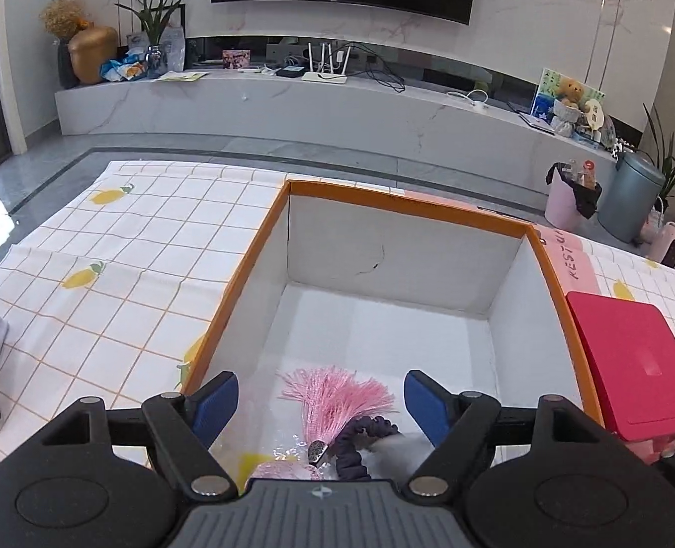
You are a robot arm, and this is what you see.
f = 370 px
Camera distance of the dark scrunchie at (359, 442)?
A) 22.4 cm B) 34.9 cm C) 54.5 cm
A)
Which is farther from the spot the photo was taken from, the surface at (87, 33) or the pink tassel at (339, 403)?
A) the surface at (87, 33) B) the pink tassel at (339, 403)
A)
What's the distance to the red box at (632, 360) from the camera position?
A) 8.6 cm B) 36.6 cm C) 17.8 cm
C)
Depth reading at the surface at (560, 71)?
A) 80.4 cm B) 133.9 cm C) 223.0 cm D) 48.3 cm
B)
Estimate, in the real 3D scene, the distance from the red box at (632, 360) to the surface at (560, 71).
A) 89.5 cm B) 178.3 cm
B)
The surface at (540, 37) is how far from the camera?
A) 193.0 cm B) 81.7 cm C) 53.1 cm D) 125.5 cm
D)
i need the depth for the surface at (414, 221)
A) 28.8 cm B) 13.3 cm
A)
